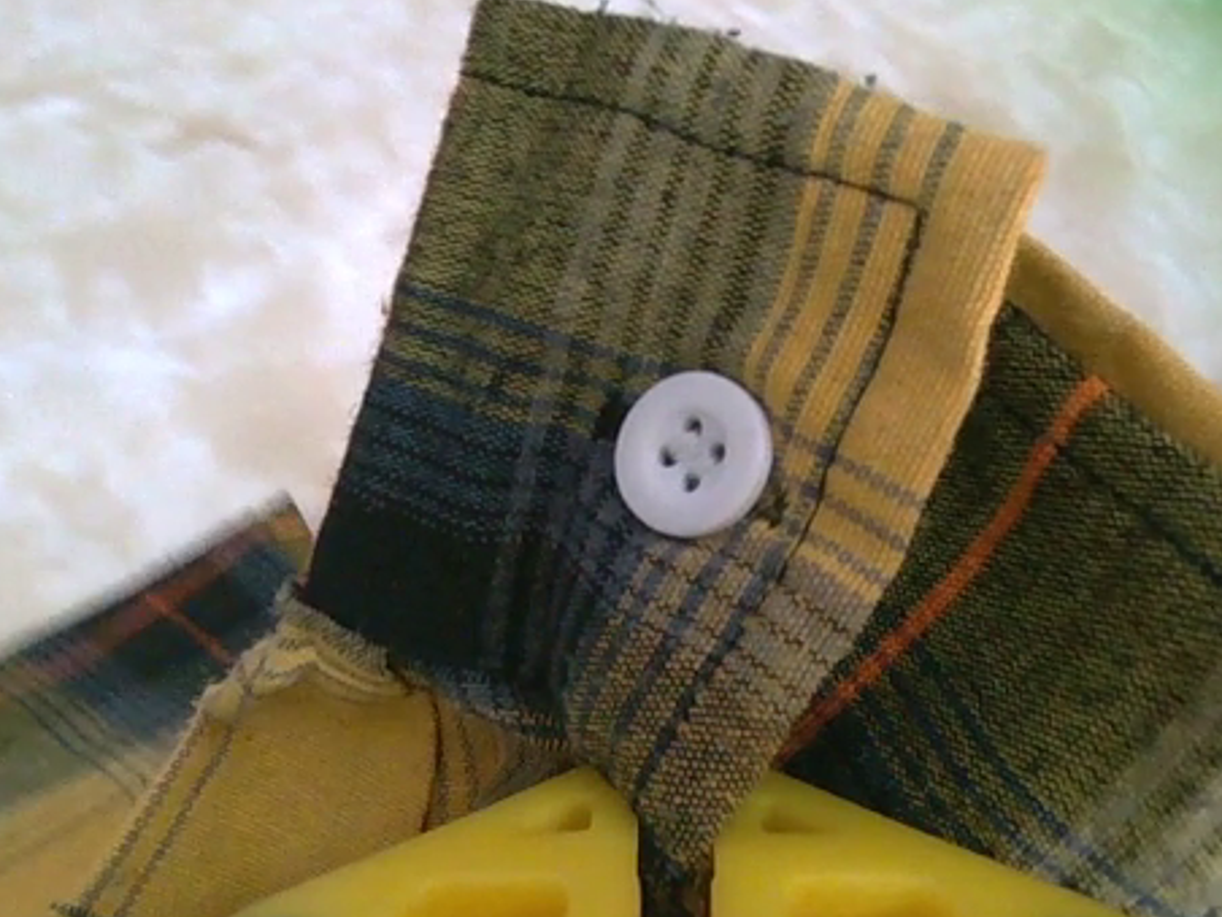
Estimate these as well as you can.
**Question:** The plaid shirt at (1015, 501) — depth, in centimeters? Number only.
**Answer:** 8.0

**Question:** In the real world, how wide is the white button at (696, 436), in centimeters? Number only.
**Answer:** 1.1

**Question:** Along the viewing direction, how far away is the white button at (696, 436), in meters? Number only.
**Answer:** 0.075

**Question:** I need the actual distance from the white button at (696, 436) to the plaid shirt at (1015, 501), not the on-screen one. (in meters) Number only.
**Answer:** 0.025

